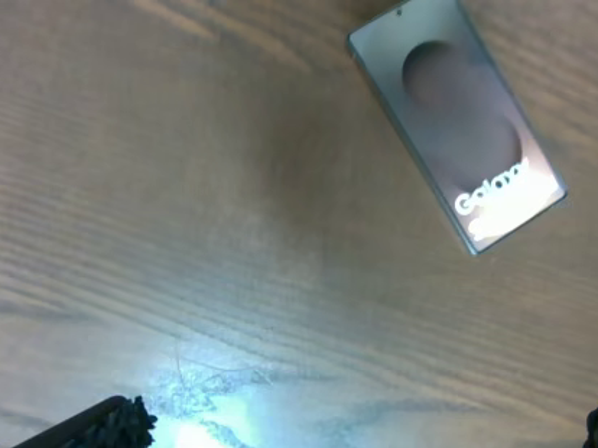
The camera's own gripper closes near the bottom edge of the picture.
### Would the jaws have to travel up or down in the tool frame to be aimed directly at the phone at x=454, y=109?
Up.

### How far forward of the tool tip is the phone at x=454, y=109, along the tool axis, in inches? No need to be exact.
About 9 in.

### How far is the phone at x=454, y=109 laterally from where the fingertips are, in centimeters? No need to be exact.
5 cm right.

